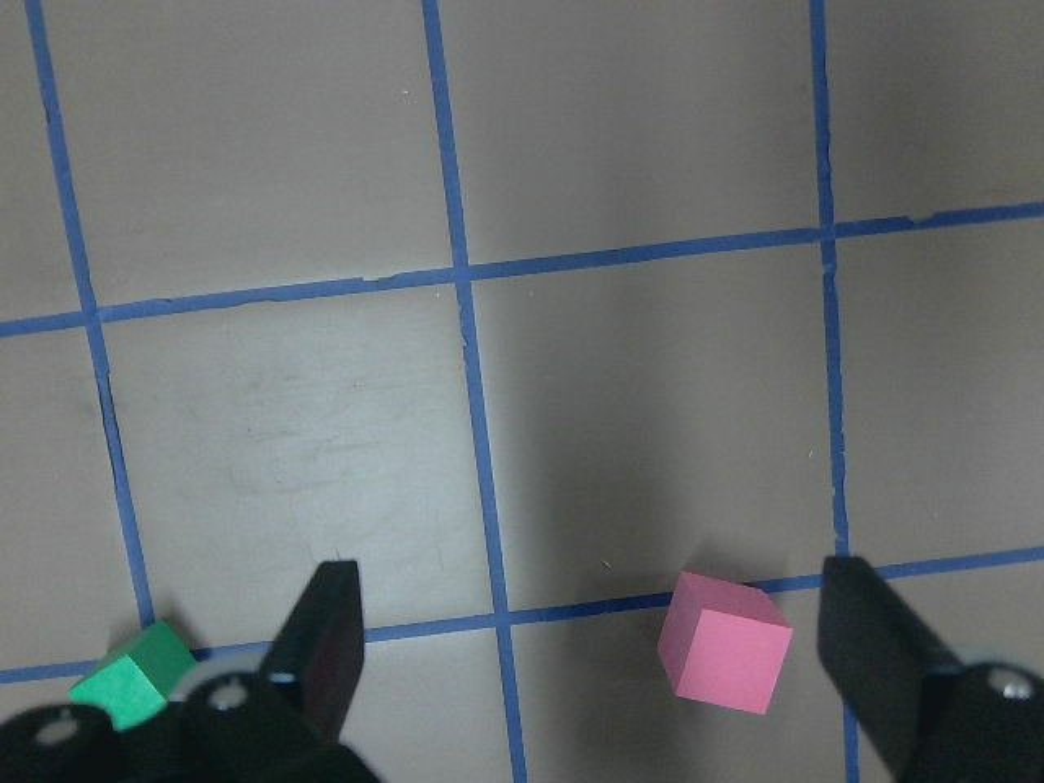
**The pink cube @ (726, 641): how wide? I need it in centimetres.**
about 8.2 cm

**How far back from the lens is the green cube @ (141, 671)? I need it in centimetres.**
about 47.4 cm

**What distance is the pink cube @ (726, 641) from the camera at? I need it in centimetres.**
about 47.4 cm

